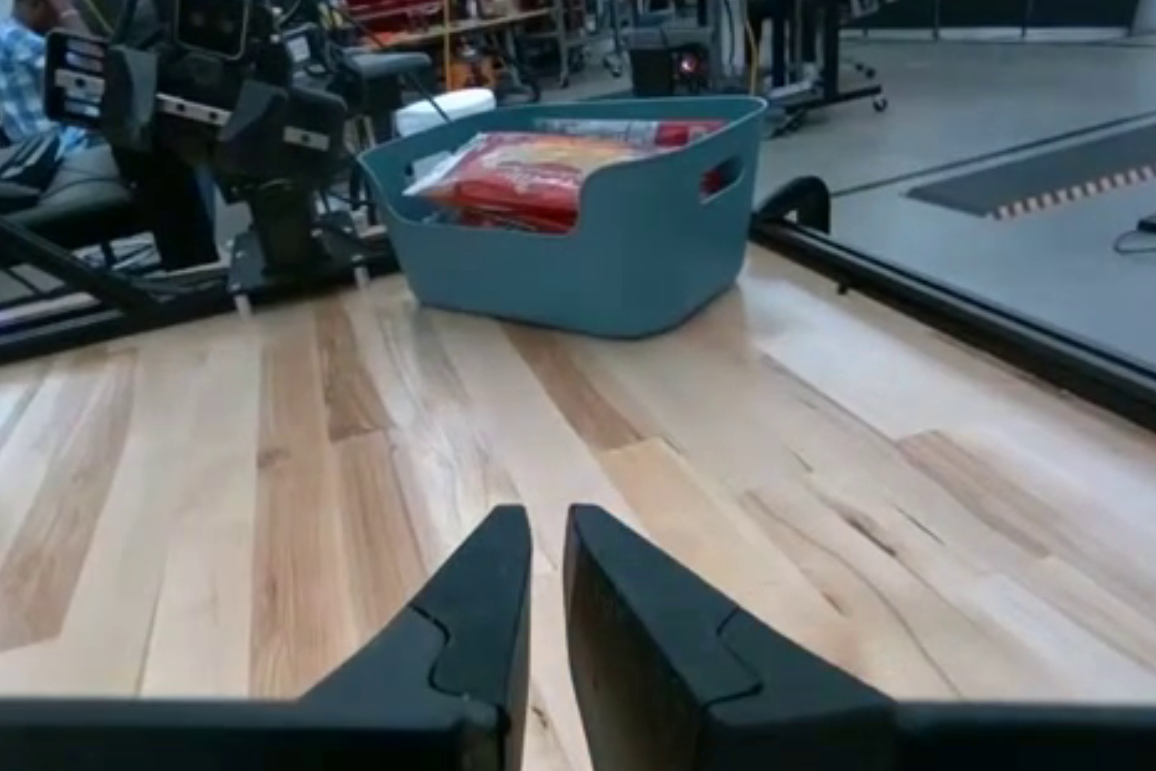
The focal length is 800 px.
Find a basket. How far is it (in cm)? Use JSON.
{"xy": [613, 278], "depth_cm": 51.3}
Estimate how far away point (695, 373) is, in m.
0.477
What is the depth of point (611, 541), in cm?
9.2
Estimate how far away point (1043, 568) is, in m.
0.296
